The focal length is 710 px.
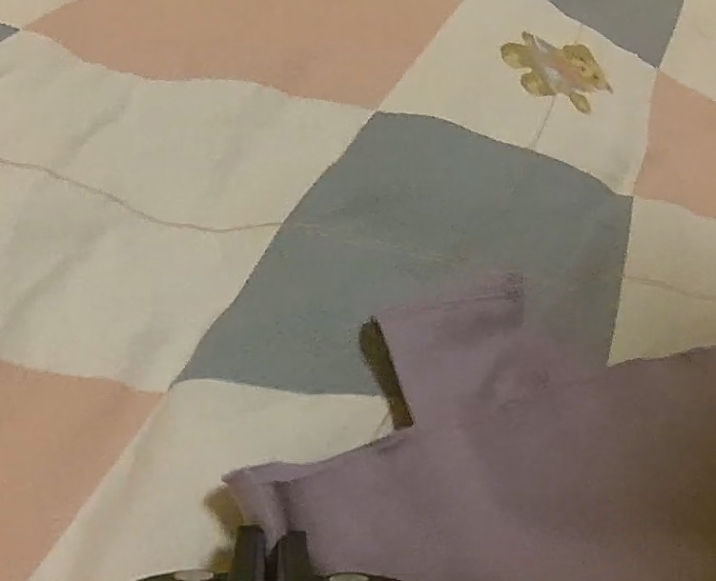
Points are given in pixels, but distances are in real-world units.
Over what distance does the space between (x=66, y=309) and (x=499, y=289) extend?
13.8cm

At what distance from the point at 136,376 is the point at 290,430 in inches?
1.77

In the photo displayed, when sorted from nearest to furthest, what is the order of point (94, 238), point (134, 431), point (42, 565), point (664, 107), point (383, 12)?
point (42, 565) → point (134, 431) → point (94, 238) → point (383, 12) → point (664, 107)

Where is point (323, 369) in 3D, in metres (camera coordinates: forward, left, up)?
(0.209, 0.010, -0.023)

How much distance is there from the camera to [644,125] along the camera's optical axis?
359 mm

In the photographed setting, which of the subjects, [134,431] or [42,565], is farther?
[134,431]

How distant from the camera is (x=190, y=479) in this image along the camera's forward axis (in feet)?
0.575

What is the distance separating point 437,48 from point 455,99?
0.030 metres

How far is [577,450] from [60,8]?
0.769 feet

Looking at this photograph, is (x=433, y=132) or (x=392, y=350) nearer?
(x=392, y=350)

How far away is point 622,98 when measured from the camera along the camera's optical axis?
359mm

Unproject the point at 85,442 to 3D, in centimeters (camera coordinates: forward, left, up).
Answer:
(16.8, 6.9, -3.8)

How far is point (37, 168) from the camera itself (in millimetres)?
197

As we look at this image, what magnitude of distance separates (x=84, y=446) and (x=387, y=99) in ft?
0.579

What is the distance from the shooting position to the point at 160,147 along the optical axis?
22.4 cm

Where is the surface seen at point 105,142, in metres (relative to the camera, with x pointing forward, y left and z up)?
(0.214, 0.079, 0.049)

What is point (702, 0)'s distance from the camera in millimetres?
469

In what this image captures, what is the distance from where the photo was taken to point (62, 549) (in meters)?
0.151

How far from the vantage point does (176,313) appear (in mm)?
199

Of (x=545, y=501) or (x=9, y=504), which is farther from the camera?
(x=545, y=501)

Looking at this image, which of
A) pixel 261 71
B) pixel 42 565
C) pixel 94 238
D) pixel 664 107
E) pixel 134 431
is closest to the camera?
pixel 42 565

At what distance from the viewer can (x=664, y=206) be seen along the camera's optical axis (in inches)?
12.87

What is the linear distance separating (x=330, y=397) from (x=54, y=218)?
9.7cm
